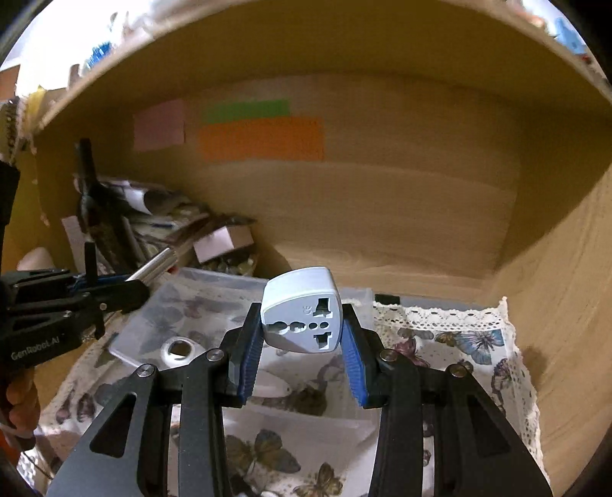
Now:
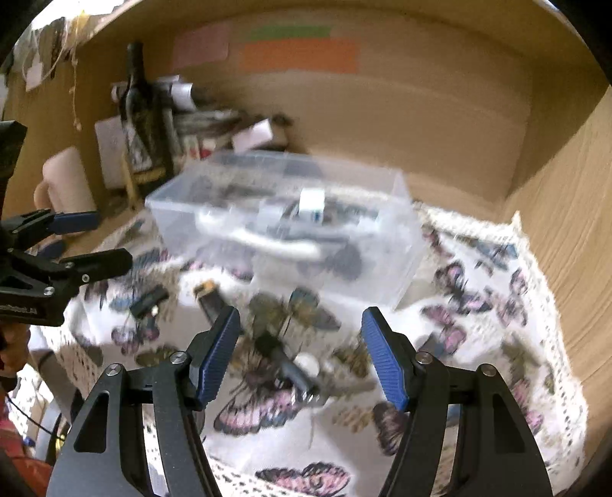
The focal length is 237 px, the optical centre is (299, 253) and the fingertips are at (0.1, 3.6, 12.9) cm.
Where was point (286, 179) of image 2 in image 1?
[251, 292]
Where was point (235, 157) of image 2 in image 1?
[197, 274]
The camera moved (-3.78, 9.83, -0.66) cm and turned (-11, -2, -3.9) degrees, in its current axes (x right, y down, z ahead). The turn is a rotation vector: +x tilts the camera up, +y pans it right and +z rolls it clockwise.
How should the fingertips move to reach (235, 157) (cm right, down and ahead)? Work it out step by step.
In image 1: (197, 274)
Lens distortion: too large to triangulate
Estimated depth ≈ 30.8 cm
Right of the camera ≈ -9.1 cm
Down from the camera ≈ -13.7 cm
Offset = (right, down, depth) - fingertips = (-9.1, -13.7, 30.8) - (0.1, 3.6, 12.9) = (-9.2, -17.3, 17.9) cm
If I closed now, would that point be between the fingertips? no
